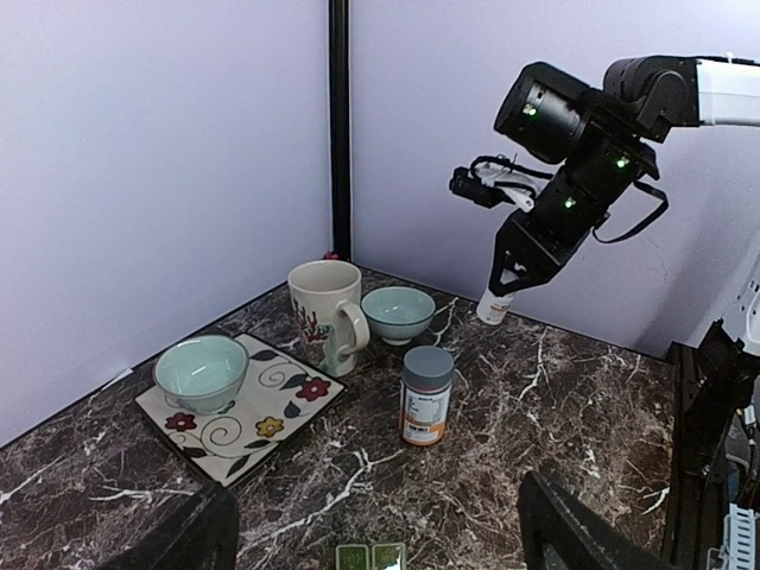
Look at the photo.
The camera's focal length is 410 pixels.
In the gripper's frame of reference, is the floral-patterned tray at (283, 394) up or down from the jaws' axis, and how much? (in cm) 24 down
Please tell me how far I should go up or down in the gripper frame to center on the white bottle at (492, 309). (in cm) 11 down
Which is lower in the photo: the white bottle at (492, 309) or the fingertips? the fingertips
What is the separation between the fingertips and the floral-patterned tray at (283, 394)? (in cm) 43
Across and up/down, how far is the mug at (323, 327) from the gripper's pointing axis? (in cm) 6 to the left, 16 down
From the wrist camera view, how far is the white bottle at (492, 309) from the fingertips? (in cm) 35
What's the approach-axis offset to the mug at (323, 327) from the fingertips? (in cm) 37
